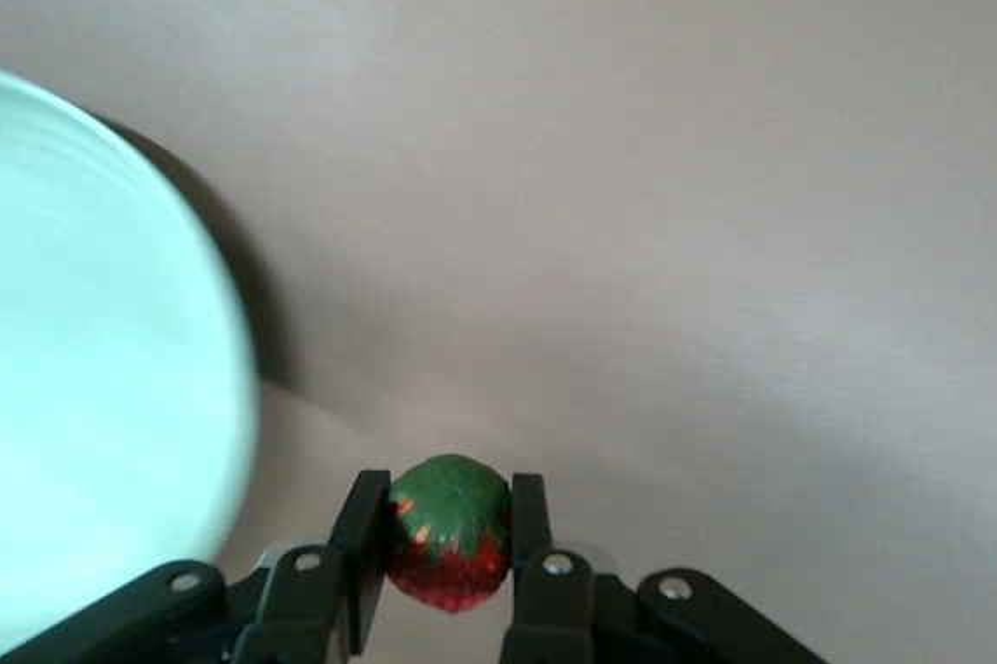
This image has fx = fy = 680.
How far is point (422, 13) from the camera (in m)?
0.222
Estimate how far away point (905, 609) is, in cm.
24.4
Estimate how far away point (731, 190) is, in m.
0.228
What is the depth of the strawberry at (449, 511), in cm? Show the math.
Actual span ≈ 3.1 cm
Endpoints: (449, 455), (449, 612)
Span in the image = 612 - 455 = 157 px
Distance = focal length · actual span / span in the image = 680 · 3.1 / 157 = 13.4 cm
